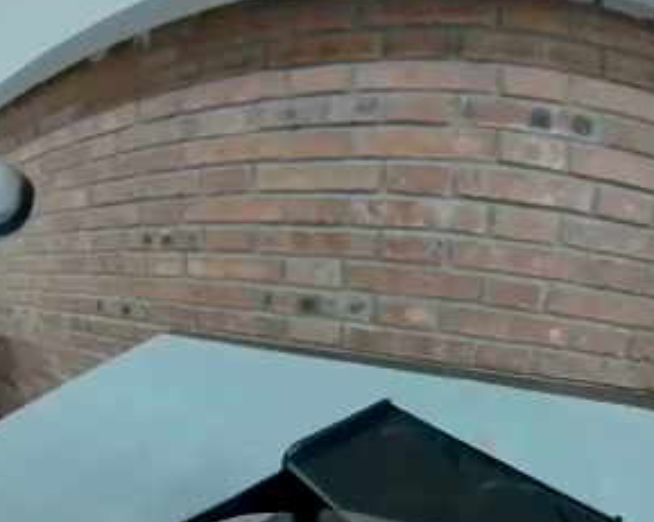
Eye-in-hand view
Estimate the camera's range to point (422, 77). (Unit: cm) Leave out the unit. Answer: 55.3
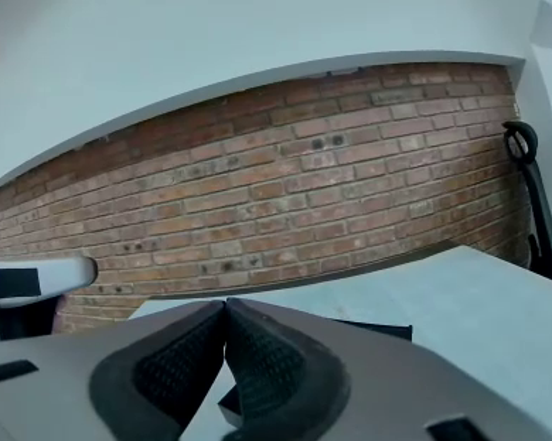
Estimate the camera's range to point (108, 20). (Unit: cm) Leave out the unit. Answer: 41.2
